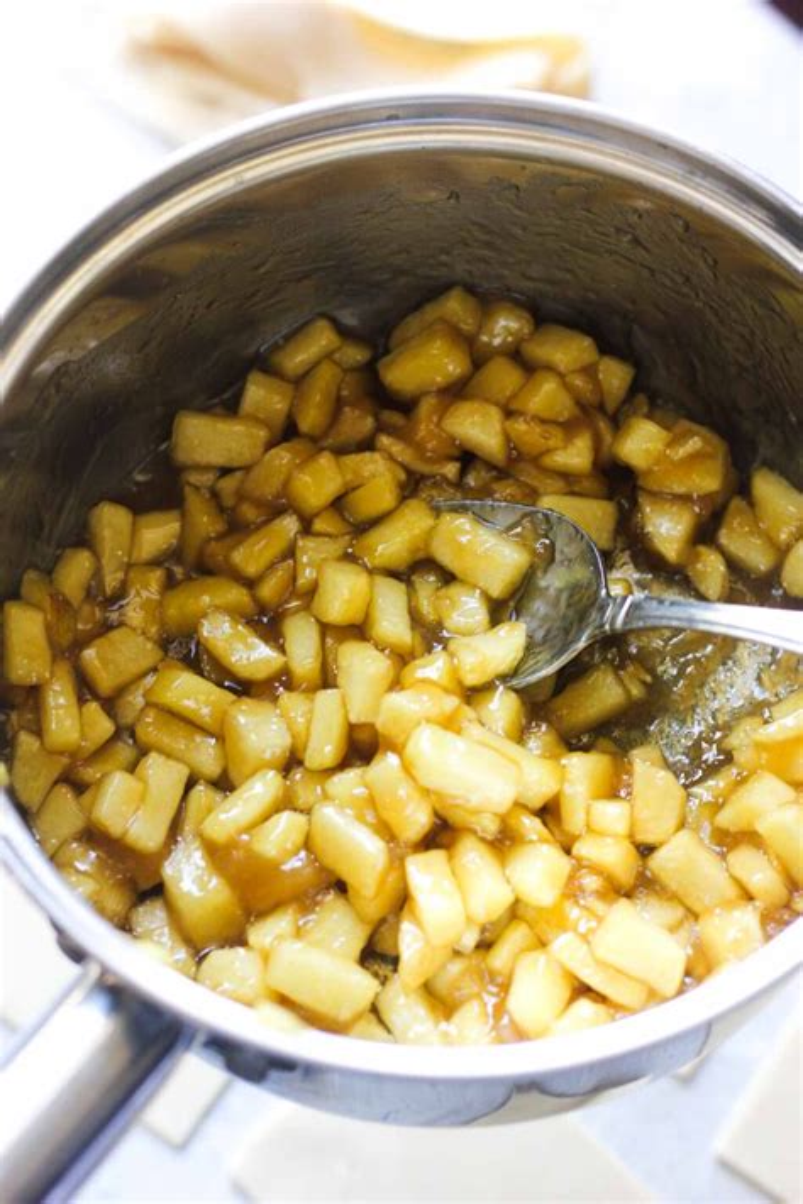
How far into the scene is the point at (437, 903), counting from the camera?
34.6 cm
Length of the straight line joining the diced apple piece at (461, 769) and the point at (283, 309)?
11.6 cm
Estimate how far from the lens the diced apple piece at (461, 769) is.
35.4 cm
What is the true 3D distance from the point at (283, 173) to the point at (437, 903)?
13.7 cm
Estimate the camera's range to the point at (715, 398).
41.2 cm
